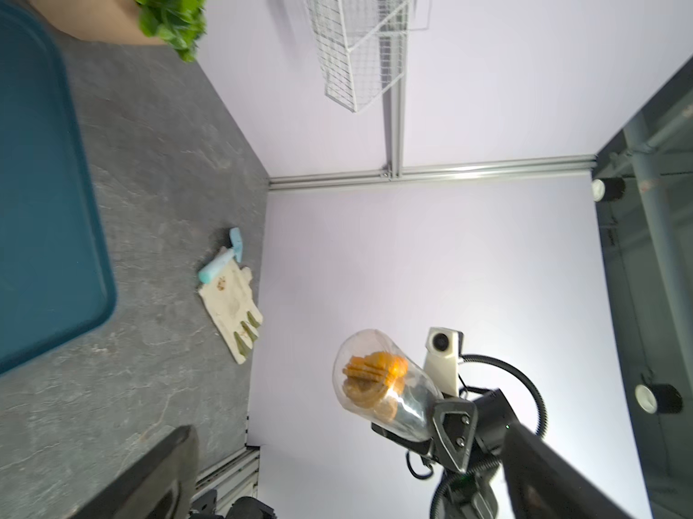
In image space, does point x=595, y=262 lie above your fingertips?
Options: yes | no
yes
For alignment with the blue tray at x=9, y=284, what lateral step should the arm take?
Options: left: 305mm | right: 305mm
left: 305mm
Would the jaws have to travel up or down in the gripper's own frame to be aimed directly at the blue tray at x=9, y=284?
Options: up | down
down
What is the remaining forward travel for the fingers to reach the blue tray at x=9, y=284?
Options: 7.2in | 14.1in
7.2in
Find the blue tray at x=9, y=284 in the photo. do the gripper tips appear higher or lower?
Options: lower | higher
lower
